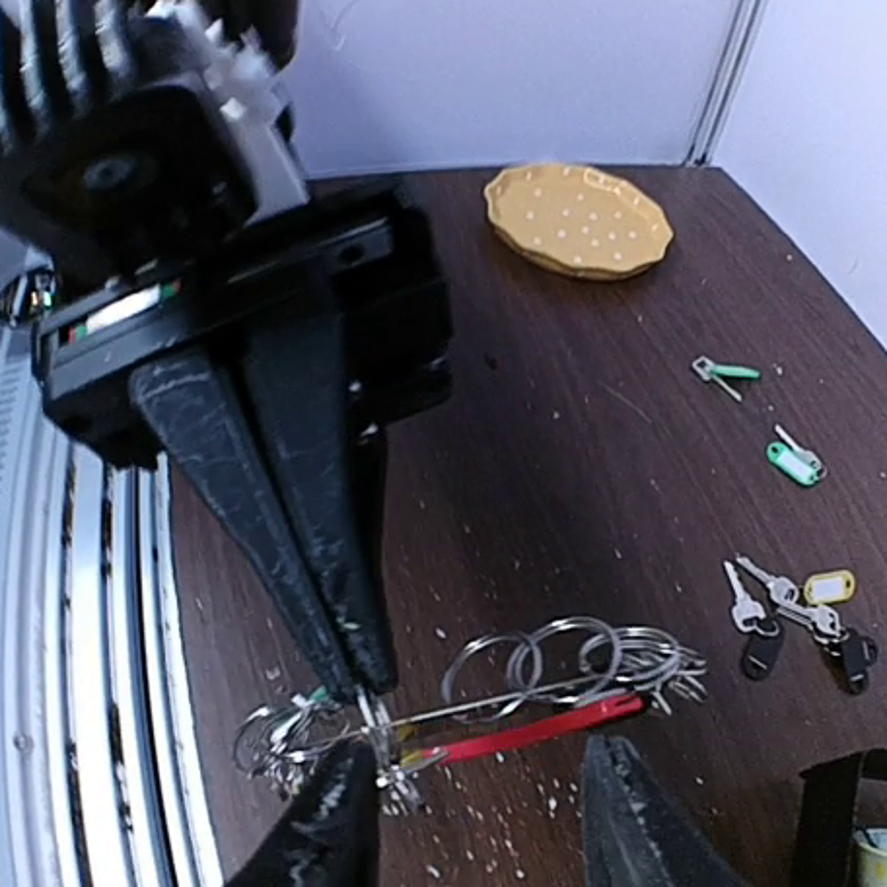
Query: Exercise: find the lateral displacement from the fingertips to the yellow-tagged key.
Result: right 262 millimeters
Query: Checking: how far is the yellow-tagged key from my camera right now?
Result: 421 millimeters
